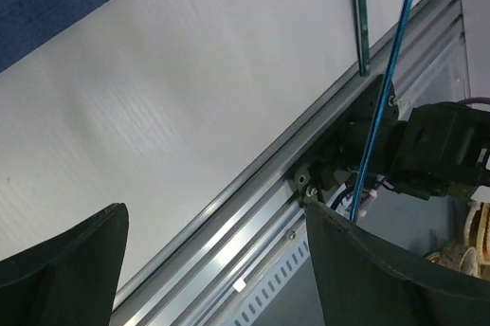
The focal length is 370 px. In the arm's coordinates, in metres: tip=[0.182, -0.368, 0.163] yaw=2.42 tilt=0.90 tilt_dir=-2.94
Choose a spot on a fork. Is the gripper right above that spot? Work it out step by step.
Fork: pixel (361, 21)
Going straight down, the gripper lands at: (92, 160)
Offset right in the image ≈ 0.301 m
Offset up in the image ≈ 0.125 m
Image right, in the arm's axes = (cos(yaw), sin(yaw)) = (cos(2.42), sin(2.42)) = (-0.751, 0.661)
Image up, in the arm's axes = (-sin(yaw), cos(yaw)) = (-0.661, -0.751)
Move = offset right × image right + offset up × image up = 0.301 × (-0.751, 0.661) + 0.125 × (-0.661, -0.751) = (-0.309, 0.105) m
Target = tip + move = (0.182, -0.368) + (-0.309, 0.105) = (-0.127, -0.263) m
Distance to move = √((-0.309)² + 0.105²) = 0.326 m
Lined up (within 0.02 m)? 0.326 ≥ 0.02, so no
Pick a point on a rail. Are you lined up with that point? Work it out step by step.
Rail: pixel (219, 251)
Going straight down, the gripper lands at: (92, 160)
Offset right in the image ≈ 0.117 m
Offset up in the image ≈ -0.103 m
Image right, in the arm's axes = (cos(yaw), sin(yaw)) = (cos(2.42), sin(2.42)) = (-0.751, 0.661)
Image up, in the arm's axes = (-sin(yaw), cos(yaw)) = (-0.661, -0.751)
Move = offset right × image right + offset up × image up = 0.117 × (-0.751, 0.661) + (-0.103) × (-0.661, -0.751) = (-0.020, 0.155) m
Target = tip + move = (0.182, -0.368) + (-0.020, 0.155) = (0.162, -0.213) m
Distance to move = √((-0.020)² + 0.155²) = 0.156 m
Lined up (within 0.02 m)? 0.156 ≥ 0.02, so no
